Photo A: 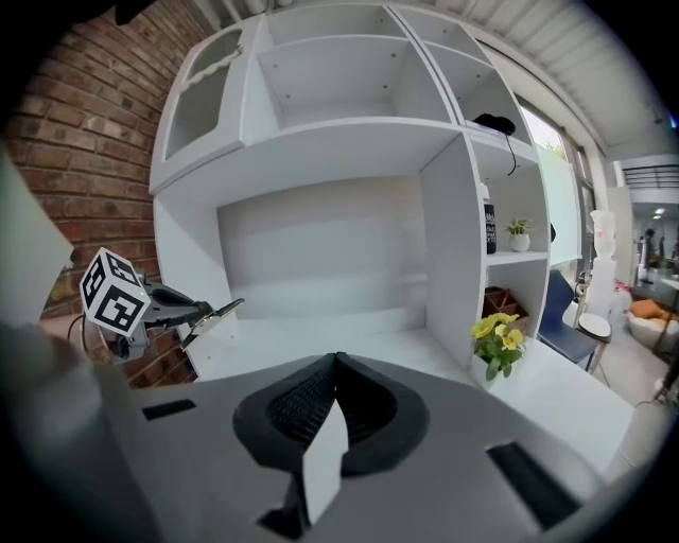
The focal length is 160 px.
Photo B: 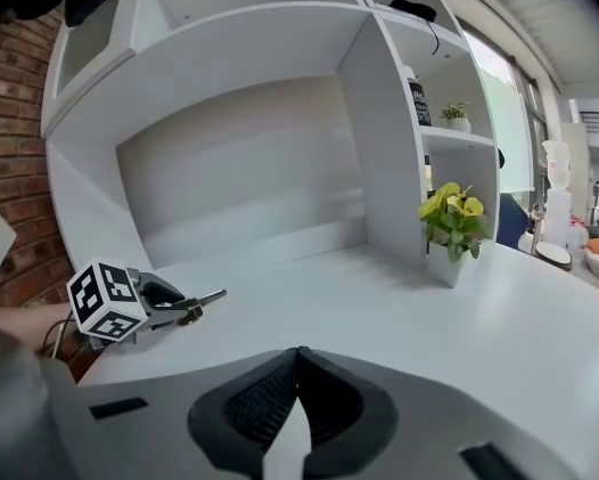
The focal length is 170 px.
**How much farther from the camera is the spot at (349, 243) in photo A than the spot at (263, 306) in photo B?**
26.7 cm

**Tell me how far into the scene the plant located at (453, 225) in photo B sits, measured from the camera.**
18.3 cm

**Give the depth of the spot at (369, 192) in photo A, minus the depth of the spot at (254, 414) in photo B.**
47.2 cm

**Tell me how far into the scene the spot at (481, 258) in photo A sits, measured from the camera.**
23.2 cm

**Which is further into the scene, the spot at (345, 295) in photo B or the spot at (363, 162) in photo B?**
the spot at (363, 162) in photo B

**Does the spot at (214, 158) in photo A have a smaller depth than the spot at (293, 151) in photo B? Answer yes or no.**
yes

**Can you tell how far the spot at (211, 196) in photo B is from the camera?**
51.2 cm

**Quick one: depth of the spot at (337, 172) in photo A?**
38.6 cm

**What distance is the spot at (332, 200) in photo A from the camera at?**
53.5 cm

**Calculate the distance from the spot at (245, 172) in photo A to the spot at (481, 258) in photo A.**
51.5 cm

